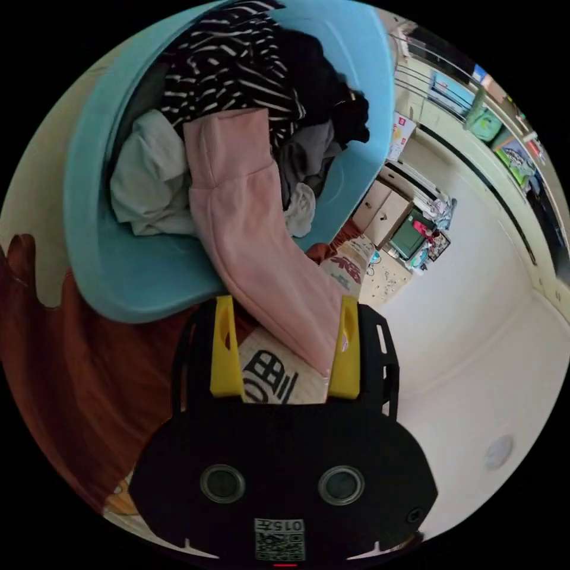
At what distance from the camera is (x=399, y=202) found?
1145 millimetres

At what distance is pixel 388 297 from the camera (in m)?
1.970

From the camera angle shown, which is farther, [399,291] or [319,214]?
[399,291]

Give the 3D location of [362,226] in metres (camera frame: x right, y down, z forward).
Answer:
(0.724, -0.611, 1.430)

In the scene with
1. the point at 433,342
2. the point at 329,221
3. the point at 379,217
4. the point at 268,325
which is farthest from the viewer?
the point at 433,342

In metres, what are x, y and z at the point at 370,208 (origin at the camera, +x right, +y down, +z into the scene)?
(0.775, -0.758, 1.326)

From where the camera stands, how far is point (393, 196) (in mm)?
1160

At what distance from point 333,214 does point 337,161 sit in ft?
0.578

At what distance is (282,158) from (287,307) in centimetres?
27.3

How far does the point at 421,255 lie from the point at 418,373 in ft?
6.560

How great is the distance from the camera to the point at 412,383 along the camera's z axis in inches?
83.58

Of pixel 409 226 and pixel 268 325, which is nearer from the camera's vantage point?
pixel 268 325

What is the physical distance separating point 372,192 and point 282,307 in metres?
1.593

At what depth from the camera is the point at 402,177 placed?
1.099 metres

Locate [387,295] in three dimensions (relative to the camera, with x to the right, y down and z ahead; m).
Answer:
(1.327, 0.064, 1.963)

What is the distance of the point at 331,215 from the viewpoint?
472 millimetres

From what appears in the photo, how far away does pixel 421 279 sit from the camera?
1676mm

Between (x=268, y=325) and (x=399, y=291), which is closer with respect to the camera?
(x=268, y=325)

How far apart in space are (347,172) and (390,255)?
1638 millimetres

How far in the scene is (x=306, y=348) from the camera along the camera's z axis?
0.744 feet

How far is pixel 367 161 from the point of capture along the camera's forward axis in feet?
1.169

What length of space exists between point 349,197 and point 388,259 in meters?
1.686

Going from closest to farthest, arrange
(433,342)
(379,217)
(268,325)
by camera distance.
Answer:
(268,325) < (379,217) < (433,342)
